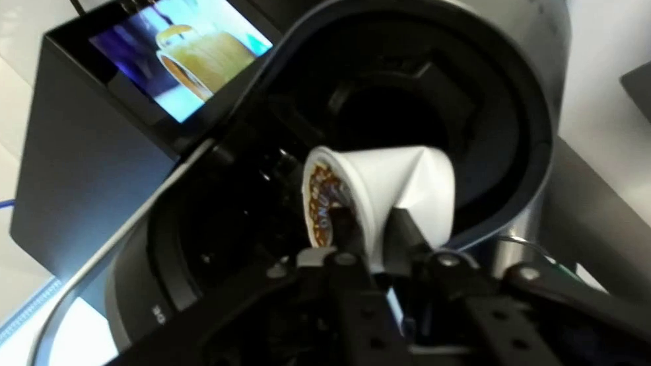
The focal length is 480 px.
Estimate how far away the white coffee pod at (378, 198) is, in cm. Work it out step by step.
Real size ≈ 4.2 cm
Edge pixels: (378, 149), (378, 272)
Size in the image = 272 − 149 = 123 px
Depth = focal length × real size ÷ size in the image = 480 × 4.2 ÷ 123 = 16.4 cm
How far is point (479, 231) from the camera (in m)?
0.208
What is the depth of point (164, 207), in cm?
18.6
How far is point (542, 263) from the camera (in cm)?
34.7
